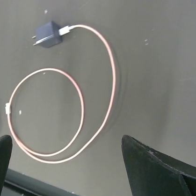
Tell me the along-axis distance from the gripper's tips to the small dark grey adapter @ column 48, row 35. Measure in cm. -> 20.2
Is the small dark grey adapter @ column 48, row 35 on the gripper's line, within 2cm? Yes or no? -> No.
